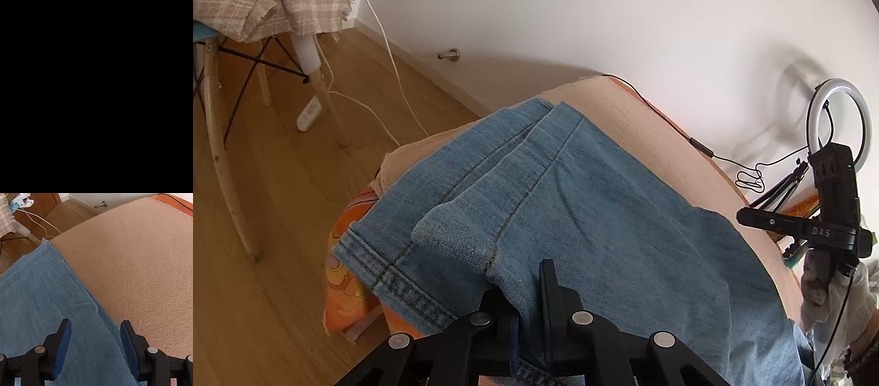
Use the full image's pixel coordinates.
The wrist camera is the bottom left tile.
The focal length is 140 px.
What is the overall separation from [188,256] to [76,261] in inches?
7.71

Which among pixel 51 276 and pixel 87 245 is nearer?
pixel 51 276

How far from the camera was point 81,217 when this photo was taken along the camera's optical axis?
0.989m

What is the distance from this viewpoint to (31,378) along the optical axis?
0.171ft

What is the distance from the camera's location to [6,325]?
0.634ft

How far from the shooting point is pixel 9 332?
0.186m

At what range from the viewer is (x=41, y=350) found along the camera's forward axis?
0.073m

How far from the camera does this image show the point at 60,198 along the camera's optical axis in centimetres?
125.7

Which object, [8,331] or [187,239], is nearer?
[8,331]

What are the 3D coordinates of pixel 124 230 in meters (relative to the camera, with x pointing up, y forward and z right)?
(0.118, 0.259, 0.057)

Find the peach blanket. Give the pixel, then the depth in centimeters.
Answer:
(172, 271), 18.8 centimeters

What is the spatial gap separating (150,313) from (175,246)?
13.4 centimetres

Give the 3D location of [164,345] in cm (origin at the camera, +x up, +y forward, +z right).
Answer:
(-6.6, 14.1, 8.0)

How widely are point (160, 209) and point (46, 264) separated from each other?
11.60 inches

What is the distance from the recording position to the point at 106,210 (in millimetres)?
779

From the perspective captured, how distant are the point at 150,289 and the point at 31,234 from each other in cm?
73.9

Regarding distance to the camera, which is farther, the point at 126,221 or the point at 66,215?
the point at 66,215

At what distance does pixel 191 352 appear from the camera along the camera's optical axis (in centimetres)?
12.7
